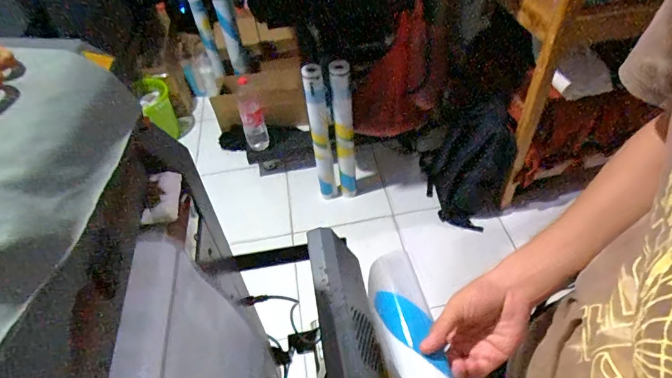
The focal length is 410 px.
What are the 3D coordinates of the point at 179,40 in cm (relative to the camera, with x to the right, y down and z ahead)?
(-68.2, -65.0, 181.1)

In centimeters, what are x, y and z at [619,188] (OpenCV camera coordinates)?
(28.9, 0.0, 40.4)

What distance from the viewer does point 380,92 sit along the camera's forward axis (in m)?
1.394

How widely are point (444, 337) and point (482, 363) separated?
0.162ft

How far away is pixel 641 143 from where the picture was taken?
39.3 centimetres

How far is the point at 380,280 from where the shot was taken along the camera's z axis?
1.685 ft

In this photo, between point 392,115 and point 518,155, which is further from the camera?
point 392,115

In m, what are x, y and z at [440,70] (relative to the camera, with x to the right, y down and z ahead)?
(0.361, -0.408, 1.386)

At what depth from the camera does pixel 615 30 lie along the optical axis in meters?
1.149

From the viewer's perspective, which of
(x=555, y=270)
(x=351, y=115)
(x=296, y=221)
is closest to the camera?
(x=555, y=270)

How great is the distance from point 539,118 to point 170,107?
1.474 metres

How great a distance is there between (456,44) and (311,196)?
782 millimetres

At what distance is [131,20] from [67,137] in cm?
156.0

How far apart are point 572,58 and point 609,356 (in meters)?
1.099

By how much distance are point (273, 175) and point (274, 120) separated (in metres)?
0.234

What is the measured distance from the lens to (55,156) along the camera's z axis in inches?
12.01

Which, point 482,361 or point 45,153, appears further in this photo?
point 482,361

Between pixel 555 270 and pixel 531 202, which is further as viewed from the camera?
pixel 531 202

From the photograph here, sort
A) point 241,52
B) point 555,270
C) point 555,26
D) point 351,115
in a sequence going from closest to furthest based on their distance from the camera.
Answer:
point 555,270 < point 555,26 < point 351,115 < point 241,52

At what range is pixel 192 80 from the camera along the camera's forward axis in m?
1.924

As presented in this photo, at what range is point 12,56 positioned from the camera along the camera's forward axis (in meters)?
0.341

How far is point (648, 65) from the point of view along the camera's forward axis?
32.5 cm

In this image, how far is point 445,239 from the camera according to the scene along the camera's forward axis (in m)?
1.543
